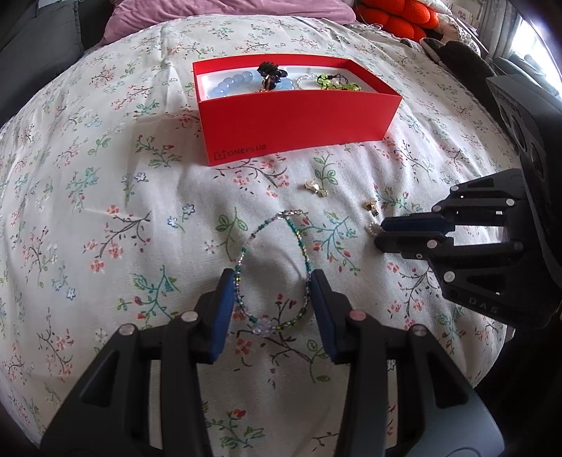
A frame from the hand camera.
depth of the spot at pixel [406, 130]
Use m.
Depth: 0.210 m.
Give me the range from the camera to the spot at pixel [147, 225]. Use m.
The camera is 0.127 m from the spot at pixel [147, 225].
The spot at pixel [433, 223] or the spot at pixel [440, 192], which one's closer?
The spot at pixel [433, 223] is closer.
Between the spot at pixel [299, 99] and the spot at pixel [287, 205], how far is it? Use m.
Just about 0.076 m.
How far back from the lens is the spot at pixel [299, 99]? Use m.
I'd say 0.133 m.
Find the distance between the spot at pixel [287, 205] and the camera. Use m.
Around 0.151 m.
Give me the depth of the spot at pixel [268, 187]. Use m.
Looks like 0.155 m.
